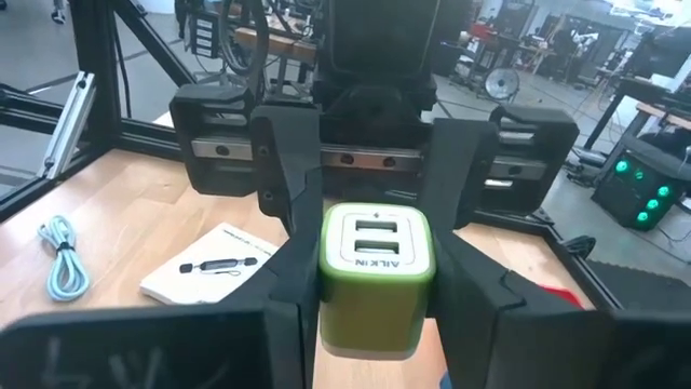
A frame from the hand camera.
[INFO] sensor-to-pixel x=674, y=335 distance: 3.8 cm.
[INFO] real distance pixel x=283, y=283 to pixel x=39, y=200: 47.7 cm.
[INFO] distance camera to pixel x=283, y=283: 7.1 cm.
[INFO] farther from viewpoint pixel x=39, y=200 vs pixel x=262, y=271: Pixel x=39, y=200.
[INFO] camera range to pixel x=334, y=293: 9.1 cm.
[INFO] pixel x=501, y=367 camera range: 6.8 cm.
